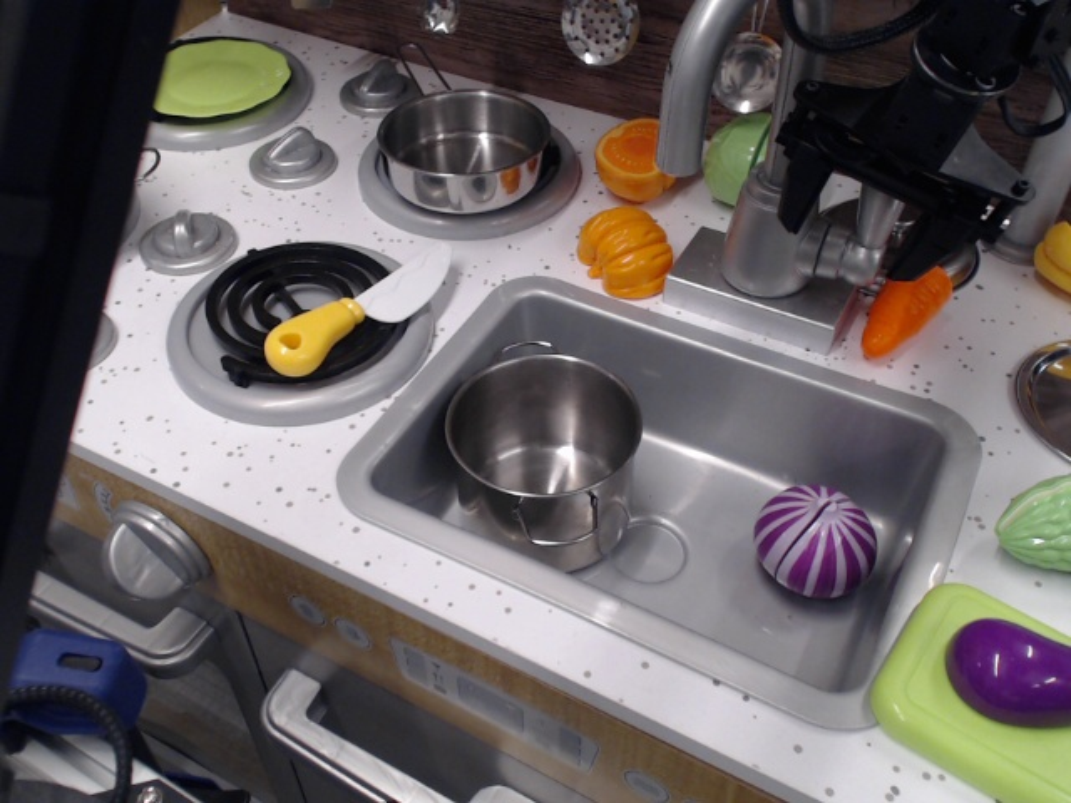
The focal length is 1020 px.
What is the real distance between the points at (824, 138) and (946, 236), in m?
0.066
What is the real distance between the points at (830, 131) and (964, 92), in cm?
6.7
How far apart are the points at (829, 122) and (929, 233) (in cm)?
6.5
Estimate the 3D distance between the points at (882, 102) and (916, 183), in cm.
3.6
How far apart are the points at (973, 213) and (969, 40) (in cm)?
8.1
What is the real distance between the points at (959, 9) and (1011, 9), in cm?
2.0
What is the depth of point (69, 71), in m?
0.128
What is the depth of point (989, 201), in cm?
41.6
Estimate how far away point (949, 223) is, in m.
0.419
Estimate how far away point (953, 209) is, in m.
0.421
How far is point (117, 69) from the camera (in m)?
0.132
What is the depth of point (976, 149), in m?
0.414
